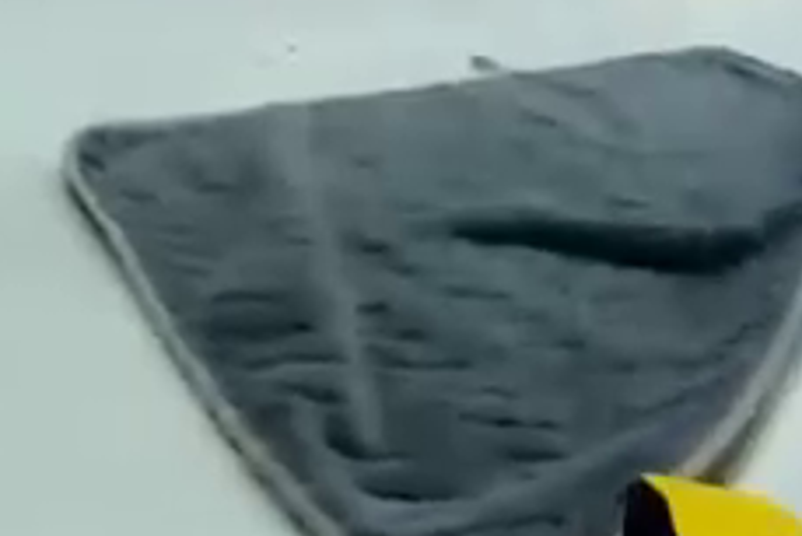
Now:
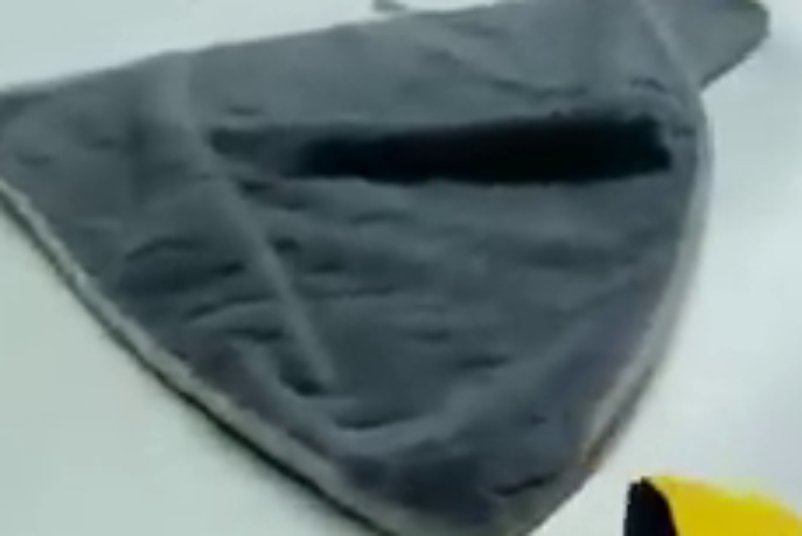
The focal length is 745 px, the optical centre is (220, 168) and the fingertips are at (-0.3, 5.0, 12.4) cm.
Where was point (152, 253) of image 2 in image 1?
[233, 303]
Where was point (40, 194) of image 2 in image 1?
[137, 231]
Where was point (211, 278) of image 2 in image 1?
[284, 333]
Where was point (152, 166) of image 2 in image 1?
[256, 215]
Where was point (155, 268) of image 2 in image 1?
[234, 316]
